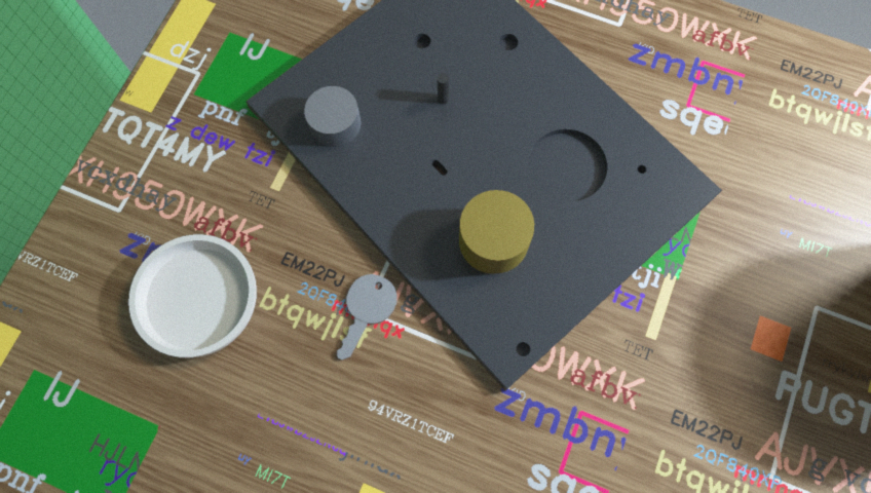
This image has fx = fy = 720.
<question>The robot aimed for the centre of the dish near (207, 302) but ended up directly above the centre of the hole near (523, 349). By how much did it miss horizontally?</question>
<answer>Roughly 0.163 m.</answer>
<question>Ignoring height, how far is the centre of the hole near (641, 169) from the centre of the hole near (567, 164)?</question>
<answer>Roughly 0.038 m.</answer>
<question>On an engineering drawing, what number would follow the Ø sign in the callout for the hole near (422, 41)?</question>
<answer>Roughly 0.010 m.</answer>
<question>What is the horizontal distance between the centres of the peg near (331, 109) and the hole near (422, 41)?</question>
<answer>Roughly 0.068 m.</answer>
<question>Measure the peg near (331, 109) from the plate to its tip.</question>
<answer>Roughly 0.015 m.</answer>
